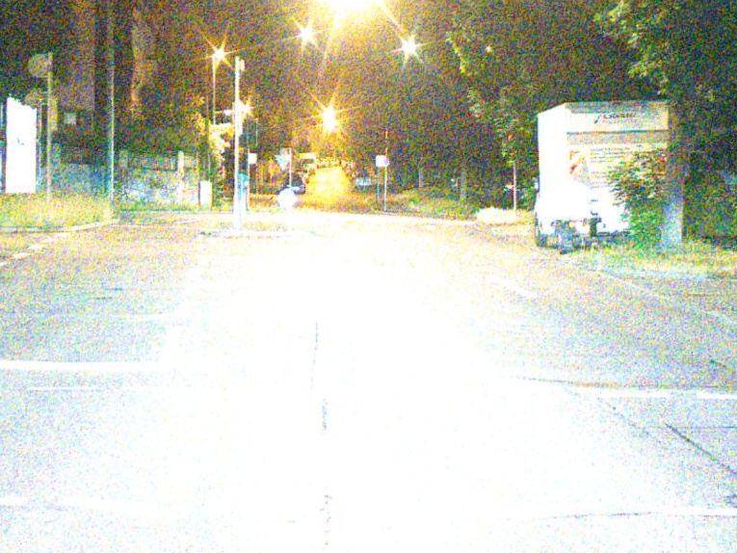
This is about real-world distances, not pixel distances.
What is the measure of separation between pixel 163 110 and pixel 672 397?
6580 centimetres

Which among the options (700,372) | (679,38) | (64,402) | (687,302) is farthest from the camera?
(679,38)

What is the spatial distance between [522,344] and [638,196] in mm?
14896

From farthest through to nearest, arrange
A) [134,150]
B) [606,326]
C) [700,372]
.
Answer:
[134,150] → [606,326] → [700,372]

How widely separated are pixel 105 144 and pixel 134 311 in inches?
2064

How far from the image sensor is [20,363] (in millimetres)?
12724

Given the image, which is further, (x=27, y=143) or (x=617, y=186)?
(x=27, y=143)

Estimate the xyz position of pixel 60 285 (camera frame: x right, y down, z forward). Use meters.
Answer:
(-4.23, 0.12, 21.42)

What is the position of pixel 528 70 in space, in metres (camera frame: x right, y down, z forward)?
(4.41, -5.38, 42.47)

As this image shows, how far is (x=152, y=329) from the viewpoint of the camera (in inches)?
619

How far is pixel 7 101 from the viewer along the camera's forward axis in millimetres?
53946

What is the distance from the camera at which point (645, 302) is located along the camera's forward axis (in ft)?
67.4

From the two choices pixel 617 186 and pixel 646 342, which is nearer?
pixel 646 342

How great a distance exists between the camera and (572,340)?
15.5m

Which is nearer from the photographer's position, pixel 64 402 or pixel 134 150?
pixel 64 402

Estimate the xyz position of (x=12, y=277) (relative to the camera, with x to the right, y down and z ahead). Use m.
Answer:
(-5.18, 0.01, 22.64)

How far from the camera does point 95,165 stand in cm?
6815

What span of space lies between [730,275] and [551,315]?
7538mm

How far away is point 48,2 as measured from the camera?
49902 millimetres

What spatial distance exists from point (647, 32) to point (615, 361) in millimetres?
14027

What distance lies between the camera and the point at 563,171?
108ft

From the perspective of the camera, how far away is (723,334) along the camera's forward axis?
53.3 feet

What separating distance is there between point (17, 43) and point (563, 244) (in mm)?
22274
